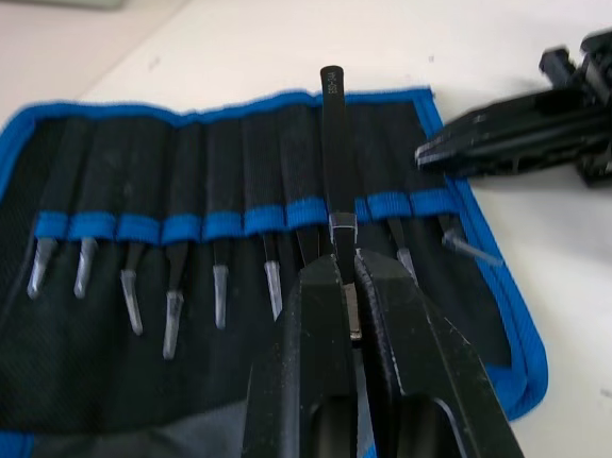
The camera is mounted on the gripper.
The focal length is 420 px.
**Question:** Compute the depth of the tool roll near (228, 396) in camera coordinates. (in centimeters)
**Answer:** about 14cm

**Question:** How far does the camera sit from point (387, 135), in centimeters?
**Answer:** about 22cm

**Question:** Measure point (489, 204) to the tool roll near (228, 396), straight line. (in centimeters)
**Answer:** about 14cm

**Question:** How far is point (197, 359) from me, looking through this camera, in centimeters?
**Answer:** about 15cm

**Question:** distance camera point (489, 204)
(in centimeters)
**Answer:** about 19cm

